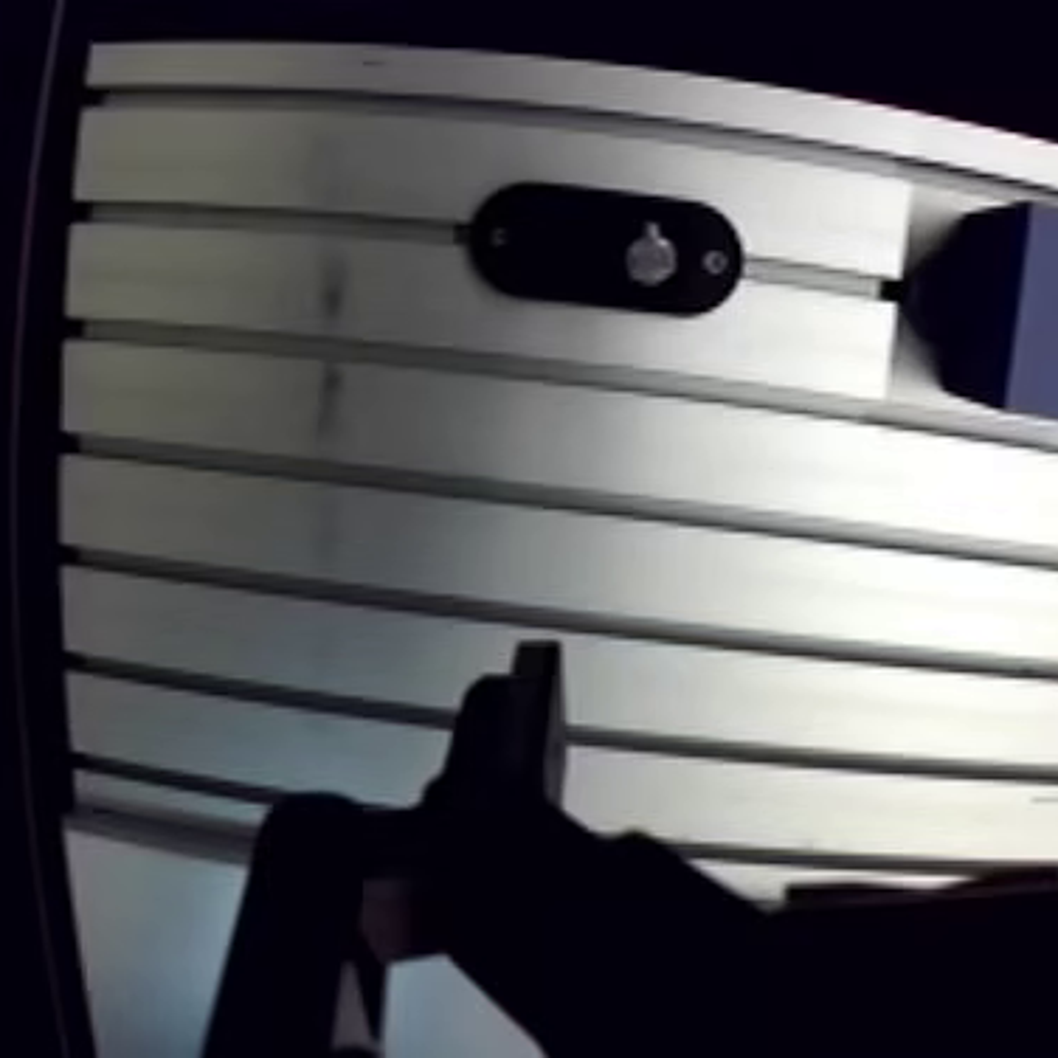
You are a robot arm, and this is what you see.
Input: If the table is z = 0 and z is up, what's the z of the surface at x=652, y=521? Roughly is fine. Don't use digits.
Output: zero centimetres
